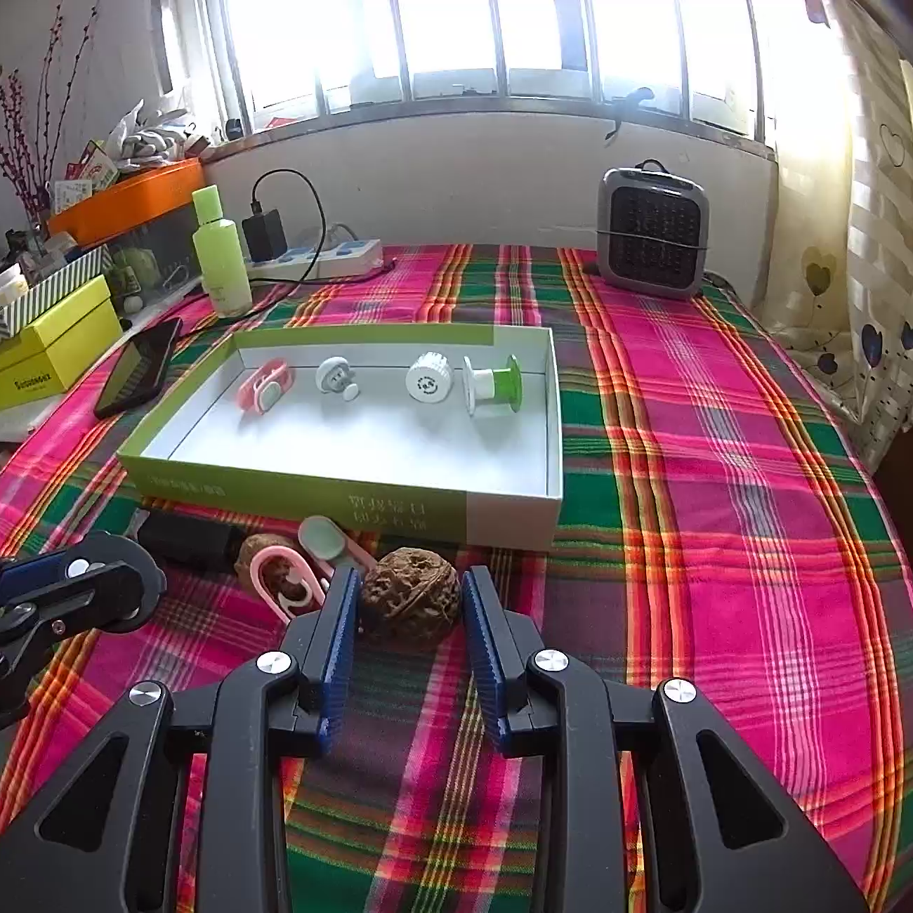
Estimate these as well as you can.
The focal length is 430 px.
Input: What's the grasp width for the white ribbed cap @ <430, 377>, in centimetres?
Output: It's about 2.9 cm across.
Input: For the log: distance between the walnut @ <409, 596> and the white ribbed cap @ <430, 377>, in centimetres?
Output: Estimated: 17.3 cm.
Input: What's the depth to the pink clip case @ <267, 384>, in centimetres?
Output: 28.3 cm.
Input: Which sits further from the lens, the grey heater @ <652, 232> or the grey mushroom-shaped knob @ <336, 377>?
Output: Probably the grey heater.
